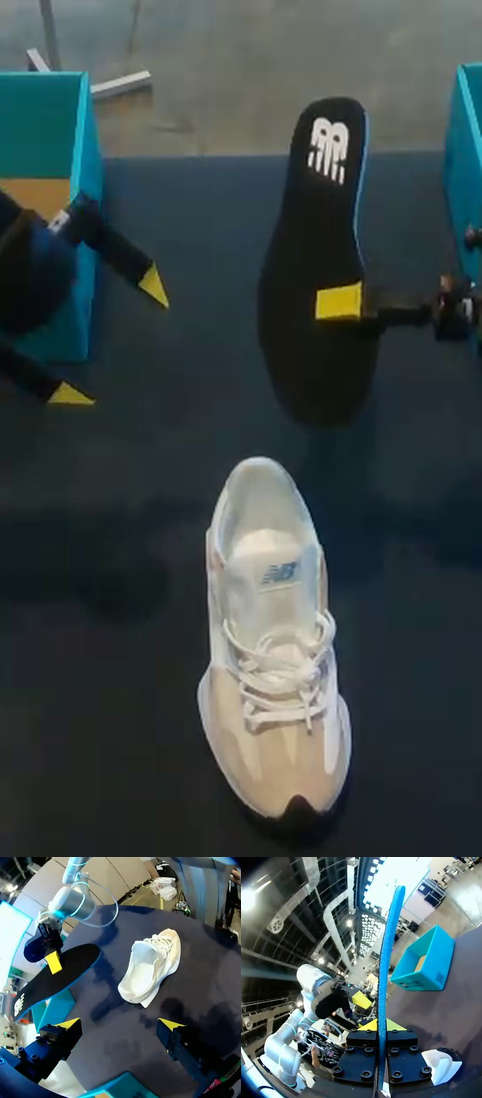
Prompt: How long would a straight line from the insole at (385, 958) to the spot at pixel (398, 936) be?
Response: 7.0 m.

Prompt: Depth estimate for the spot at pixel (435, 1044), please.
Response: 0.2 m.

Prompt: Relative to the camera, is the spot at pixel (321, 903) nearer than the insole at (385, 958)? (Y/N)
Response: N.

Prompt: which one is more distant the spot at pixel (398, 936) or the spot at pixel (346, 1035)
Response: The spot at pixel (398, 936).

